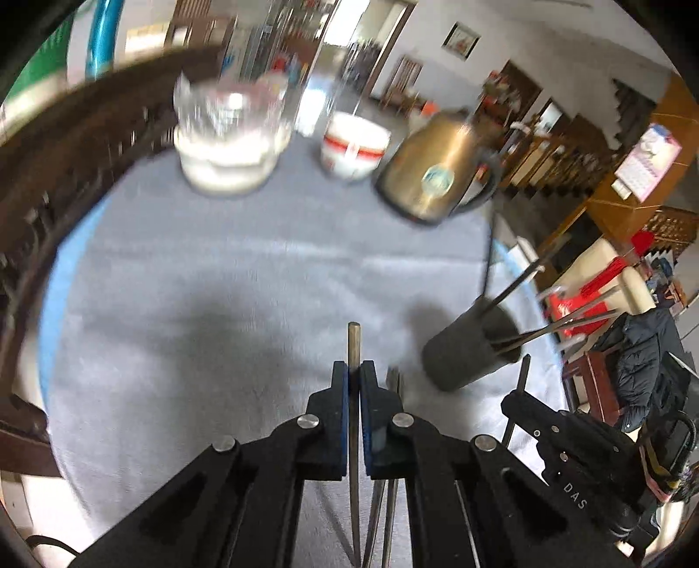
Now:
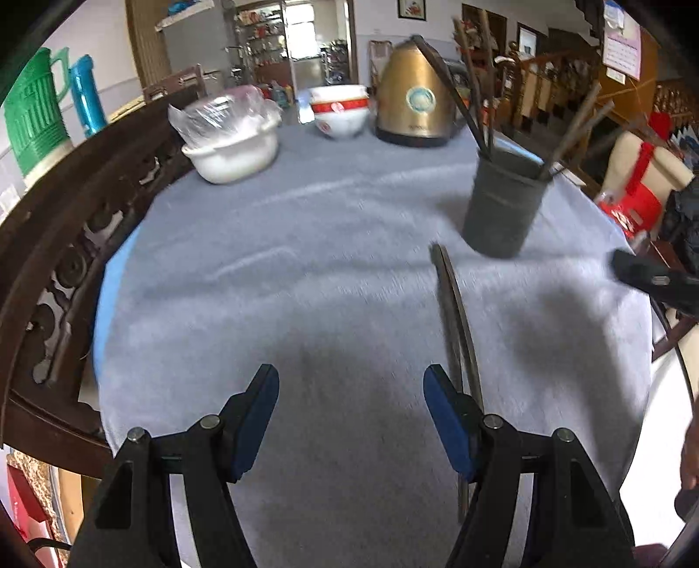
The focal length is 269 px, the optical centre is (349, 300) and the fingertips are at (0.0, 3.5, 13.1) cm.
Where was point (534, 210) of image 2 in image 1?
[489, 371]
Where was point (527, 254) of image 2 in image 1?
[468, 389]
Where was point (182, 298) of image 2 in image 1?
[135, 348]
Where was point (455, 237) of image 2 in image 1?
[414, 358]
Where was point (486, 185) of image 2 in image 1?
[459, 331]
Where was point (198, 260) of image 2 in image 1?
[157, 299]
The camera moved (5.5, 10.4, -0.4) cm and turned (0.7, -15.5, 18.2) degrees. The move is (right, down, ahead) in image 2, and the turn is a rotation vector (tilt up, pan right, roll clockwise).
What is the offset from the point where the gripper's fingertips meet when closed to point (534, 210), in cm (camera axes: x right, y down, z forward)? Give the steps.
Same point in image 1: (489, 371)
Lens distortion: too large to triangulate
Depth ≈ 20.0 cm
Right of the camera ≈ 17.7 cm
Down from the camera ≈ -8.5 cm
Offset = (right, down, depth) - fingertips = (17.7, -8.5, 20.0) - (0.0, 3.5, 13.1) = (17.7, -12.0, 6.9) cm
If I closed now, would that point be between the fingertips? no
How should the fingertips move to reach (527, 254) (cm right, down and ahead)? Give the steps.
Same point in image 1: (468, 389)
Lens distortion: too large to triangulate
Depth ≈ 25.7 cm
Right of the camera ≈ 20.5 cm
Down from the camera ≈ -5.2 cm
Offset = (right, down, depth) - fingertips = (20.5, -5.2, 25.7) - (0.0, 3.5, 13.1) = (20.5, -8.7, 12.6) cm
If I closed now, would that point be between the fingertips? no
